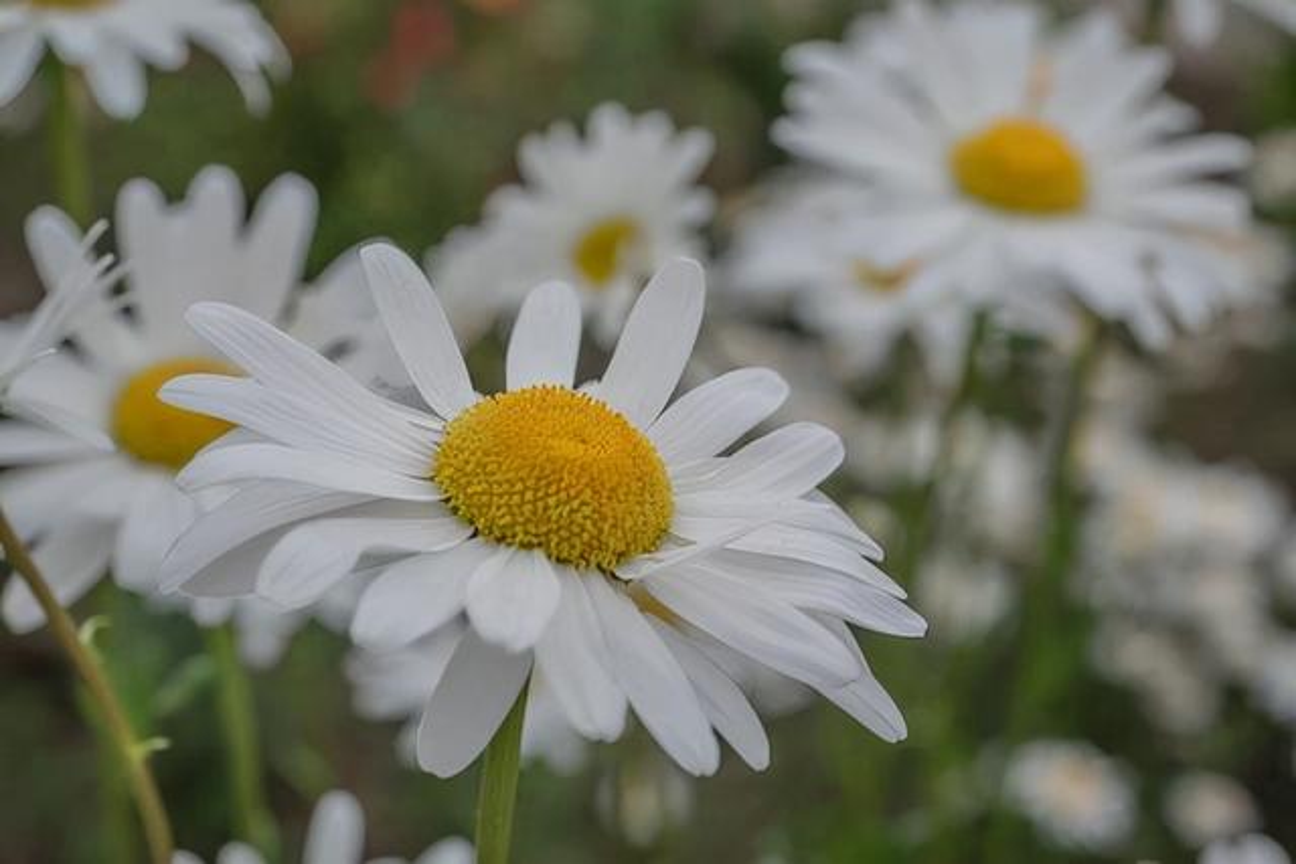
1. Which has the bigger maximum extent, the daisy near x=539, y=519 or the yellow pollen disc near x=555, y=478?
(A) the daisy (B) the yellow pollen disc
(A) the daisy
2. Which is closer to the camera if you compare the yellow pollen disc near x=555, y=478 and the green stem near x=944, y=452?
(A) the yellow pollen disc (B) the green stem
(A) the yellow pollen disc
